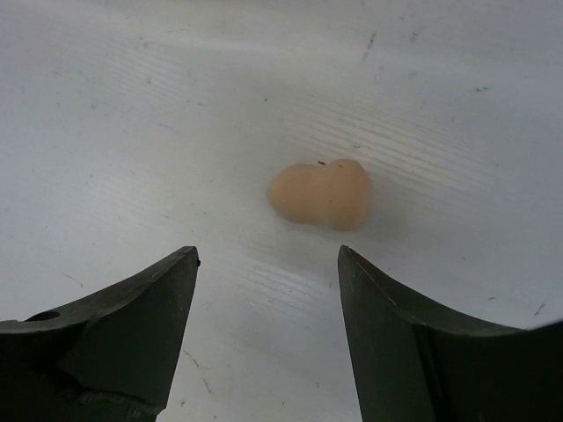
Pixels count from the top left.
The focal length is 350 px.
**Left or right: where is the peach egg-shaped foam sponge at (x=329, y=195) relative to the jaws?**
Right, judging by the image.

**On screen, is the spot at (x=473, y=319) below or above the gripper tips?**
In the image, the spot at (x=473, y=319) is below the gripper tips.

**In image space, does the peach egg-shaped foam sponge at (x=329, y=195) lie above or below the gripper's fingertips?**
In the picture, the peach egg-shaped foam sponge at (x=329, y=195) is above the gripper's fingertips.

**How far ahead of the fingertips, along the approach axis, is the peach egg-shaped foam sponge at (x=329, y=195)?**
0.029 m.

